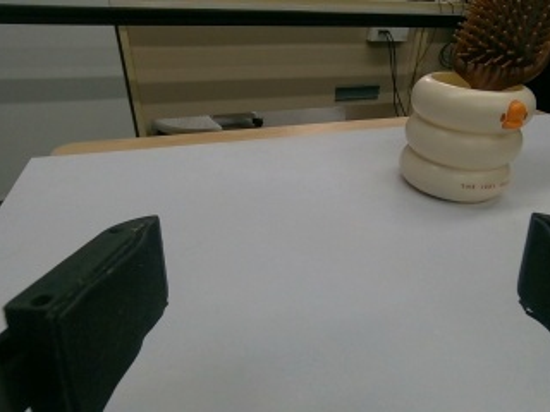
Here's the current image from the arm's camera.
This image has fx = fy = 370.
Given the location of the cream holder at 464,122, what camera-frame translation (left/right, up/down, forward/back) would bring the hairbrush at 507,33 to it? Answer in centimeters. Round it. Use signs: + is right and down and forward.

-4, 8, -1

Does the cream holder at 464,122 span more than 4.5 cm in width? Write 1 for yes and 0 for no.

1

